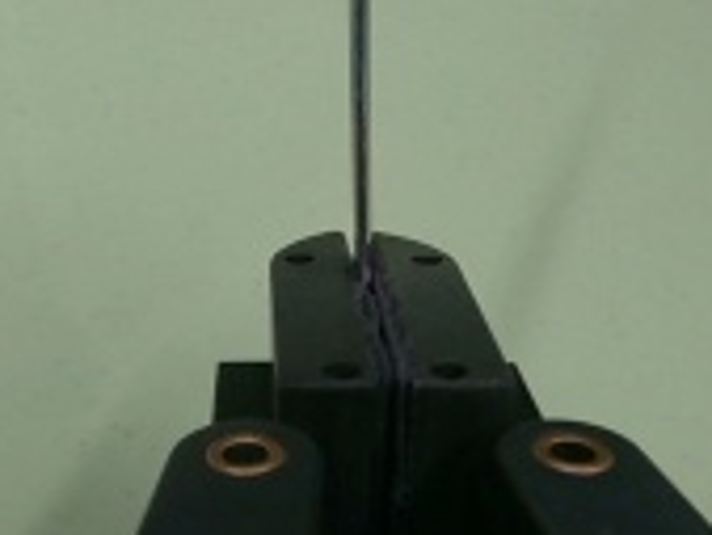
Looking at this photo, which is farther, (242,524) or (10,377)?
(10,377)

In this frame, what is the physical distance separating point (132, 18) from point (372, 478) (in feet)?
0.43

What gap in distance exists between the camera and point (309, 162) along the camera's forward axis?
0.17 metres

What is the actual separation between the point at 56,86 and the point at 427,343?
0.11 meters

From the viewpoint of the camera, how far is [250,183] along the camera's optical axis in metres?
0.17

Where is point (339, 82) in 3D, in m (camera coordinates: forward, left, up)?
(0.191, 0.004, 0.037)

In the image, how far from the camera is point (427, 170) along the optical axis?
0.597 feet

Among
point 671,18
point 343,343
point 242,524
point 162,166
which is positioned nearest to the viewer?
point 242,524

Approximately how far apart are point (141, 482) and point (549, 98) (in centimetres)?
12.4

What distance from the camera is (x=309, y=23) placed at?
7.85 inches

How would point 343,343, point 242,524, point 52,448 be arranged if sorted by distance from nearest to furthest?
point 242,524
point 343,343
point 52,448

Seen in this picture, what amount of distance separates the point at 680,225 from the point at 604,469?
0.13m

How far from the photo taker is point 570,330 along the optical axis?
0.547ft

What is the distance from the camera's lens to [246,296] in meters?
0.15

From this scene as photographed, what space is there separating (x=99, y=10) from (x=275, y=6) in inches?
1.47

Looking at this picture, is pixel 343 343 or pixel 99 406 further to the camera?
pixel 99 406

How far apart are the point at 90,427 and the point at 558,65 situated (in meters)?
0.14

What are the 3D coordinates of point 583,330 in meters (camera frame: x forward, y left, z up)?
(0.168, -0.041, -0.012)

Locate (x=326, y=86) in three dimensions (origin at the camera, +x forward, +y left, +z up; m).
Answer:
(0.189, 0.006, 0.036)

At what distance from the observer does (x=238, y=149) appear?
172mm

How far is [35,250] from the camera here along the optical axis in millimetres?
148

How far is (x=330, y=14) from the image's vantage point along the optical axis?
203mm

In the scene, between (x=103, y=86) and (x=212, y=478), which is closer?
(x=212, y=478)
